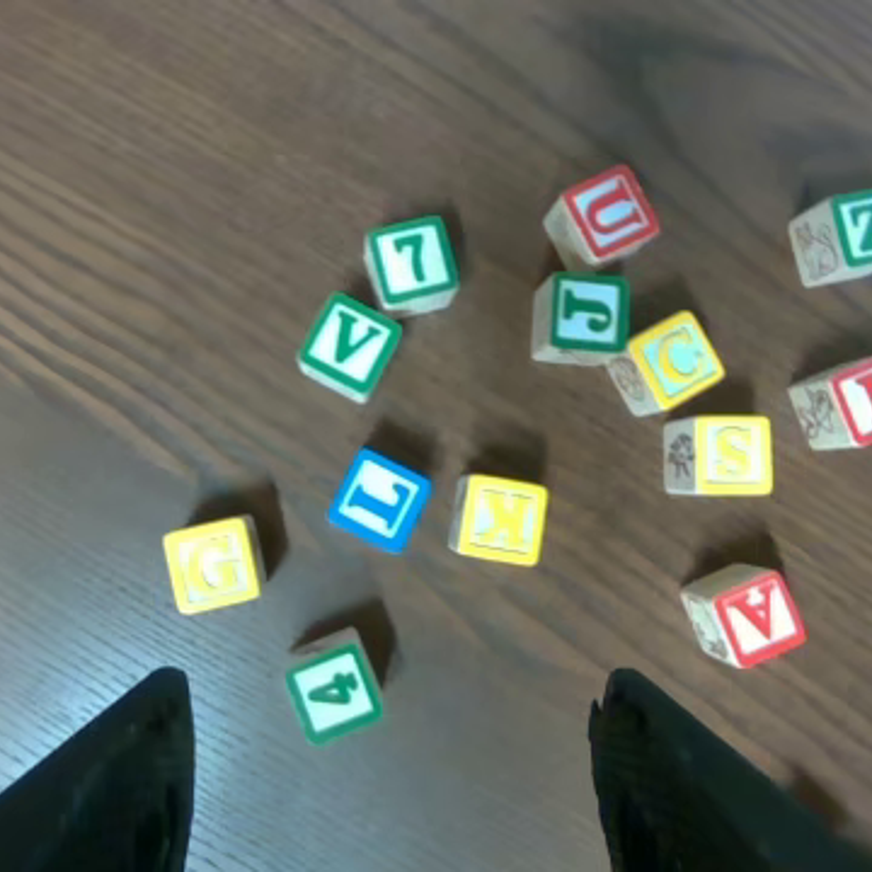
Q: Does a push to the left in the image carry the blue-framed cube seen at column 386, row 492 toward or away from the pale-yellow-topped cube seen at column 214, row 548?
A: Toward
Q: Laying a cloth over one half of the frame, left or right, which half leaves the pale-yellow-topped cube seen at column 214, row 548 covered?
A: Left
